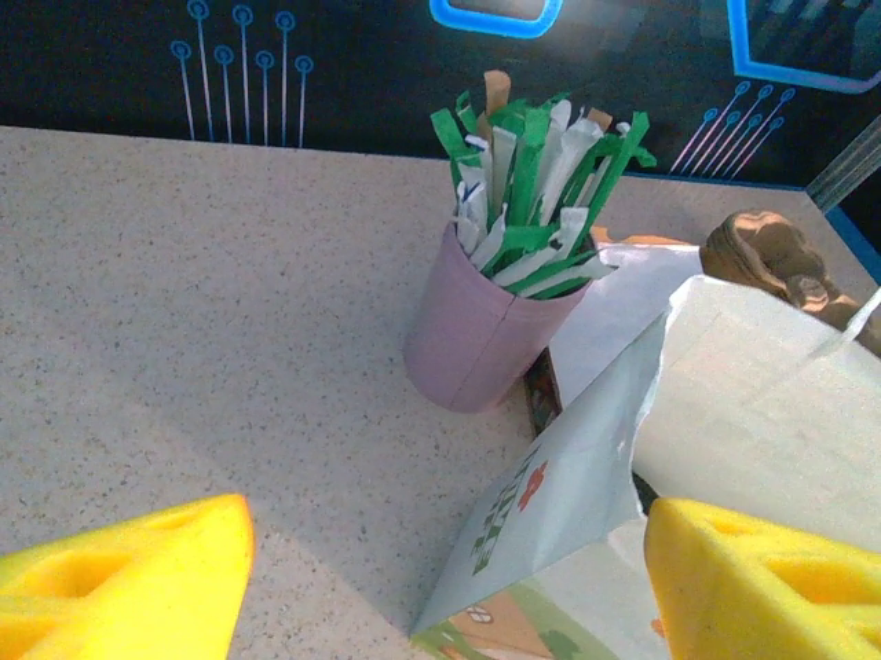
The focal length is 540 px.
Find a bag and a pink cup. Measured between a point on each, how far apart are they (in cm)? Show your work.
Bag: pixel (757, 420), depth ≈ 24.4 cm
Pink cup: pixel (475, 337), depth ≈ 36.0 cm
Gap in the image plane ≈ 12.7 cm
Depth gap = 36.0 − 24.4 = 11.6 cm
Total distance = √(gap in the image plane² + depth gap²) = √(12.7² + 11.6²) = 17.2 cm
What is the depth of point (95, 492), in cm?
34.4
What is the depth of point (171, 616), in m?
0.068
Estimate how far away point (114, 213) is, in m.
0.472
